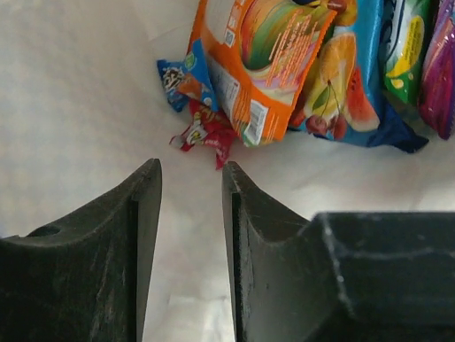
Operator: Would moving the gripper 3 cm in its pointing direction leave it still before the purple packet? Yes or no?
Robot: Yes.
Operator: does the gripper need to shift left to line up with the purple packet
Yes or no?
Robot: No.
